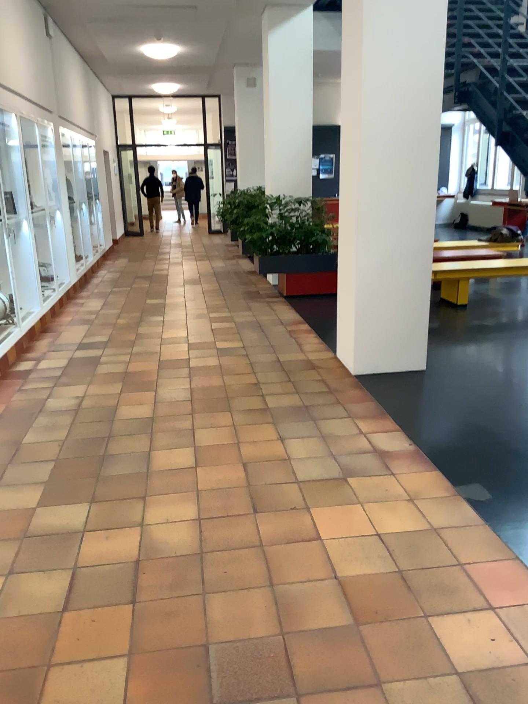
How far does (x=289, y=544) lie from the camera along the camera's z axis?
2445mm

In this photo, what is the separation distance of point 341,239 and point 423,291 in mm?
764

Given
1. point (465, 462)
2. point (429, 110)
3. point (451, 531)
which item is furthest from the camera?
point (429, 110)

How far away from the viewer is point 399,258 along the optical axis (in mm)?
4305

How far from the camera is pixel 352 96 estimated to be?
3994 mm

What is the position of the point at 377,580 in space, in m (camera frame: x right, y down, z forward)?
(0.43, 0.89, 2.21)

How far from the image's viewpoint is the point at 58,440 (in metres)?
3.49

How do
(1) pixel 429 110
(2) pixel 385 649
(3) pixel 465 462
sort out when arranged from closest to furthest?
(2) pixel 385 649 < (3) pixel 465 462 < (1) pixel 429 110

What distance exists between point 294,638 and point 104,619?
26.4 inches

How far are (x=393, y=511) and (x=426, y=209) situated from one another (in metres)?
2.45

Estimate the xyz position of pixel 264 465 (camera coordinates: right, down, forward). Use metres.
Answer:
(0.01, 0.64, 3.12)

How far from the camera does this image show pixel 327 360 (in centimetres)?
485

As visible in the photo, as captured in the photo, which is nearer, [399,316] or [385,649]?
[385,649]

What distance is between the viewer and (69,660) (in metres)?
1.88

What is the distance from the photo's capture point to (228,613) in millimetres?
2061

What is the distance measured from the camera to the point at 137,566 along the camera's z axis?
91.5 inches

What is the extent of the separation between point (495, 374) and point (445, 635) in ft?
9.13

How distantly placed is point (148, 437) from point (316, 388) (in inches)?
52.7

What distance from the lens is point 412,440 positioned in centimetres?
341

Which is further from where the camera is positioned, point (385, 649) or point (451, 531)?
point (451, 531)

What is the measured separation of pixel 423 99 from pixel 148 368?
9.32 feet

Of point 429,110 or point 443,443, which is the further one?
point 429,110

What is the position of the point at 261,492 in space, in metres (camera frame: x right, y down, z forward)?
(-0.01, 0.72, 2.85)
